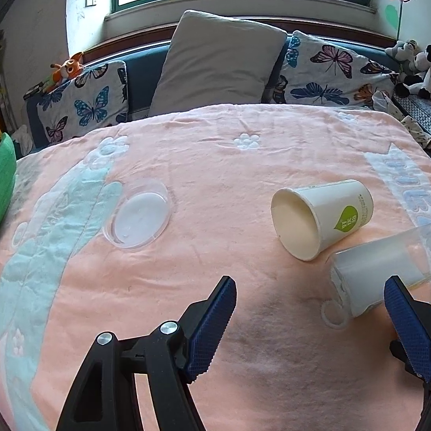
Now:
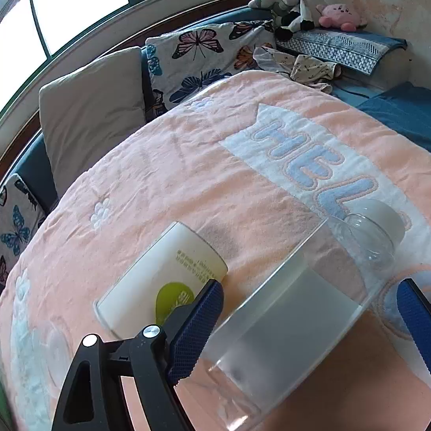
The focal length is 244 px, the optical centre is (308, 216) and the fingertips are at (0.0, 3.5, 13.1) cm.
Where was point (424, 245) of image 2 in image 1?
out of view
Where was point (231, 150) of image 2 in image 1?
[370, 162]
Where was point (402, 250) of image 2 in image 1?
out of view
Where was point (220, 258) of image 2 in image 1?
[371, 213]
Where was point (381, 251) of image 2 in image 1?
out of view
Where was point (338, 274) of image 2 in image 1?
[418, 259]
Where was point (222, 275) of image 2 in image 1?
[365, 223]
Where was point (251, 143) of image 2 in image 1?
[384, 165]
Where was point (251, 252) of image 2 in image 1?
[373, 224]
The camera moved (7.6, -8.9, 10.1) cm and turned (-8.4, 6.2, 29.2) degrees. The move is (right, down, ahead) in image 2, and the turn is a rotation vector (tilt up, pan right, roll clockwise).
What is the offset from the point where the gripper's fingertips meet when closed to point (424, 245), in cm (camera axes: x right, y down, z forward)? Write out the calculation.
Same point in image 1: out of view, so can't triangulate
Depth ≈ 17.3 cm
Right of the camera ≈ 9.0 cm
Down from the camera ≈ 2.3 cm
From the fingertips = (right, down, depth) − fingertips = (9.0, 2.3, 17.3) − (0.0, 3.5, 13.1) = (9.0, -1.2, 4.2) cm
Is that point where the fingertips would close? no
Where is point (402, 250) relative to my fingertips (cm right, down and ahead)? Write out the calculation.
Same point in image 1: out of view, so can't triangulate
Depth ≈ 17.3 cm
Right of the camera ≈ 7.1 cm
Down from the camera ≈ 2.6 cm
From the fingertips = (right, down, depth) − fingertips = (7.1, 2.6, 17.3) − (0.0, 3.5, 13.1) = (7.1, -0.9, 4.2) cm
Is that point where the fingertips would close? no
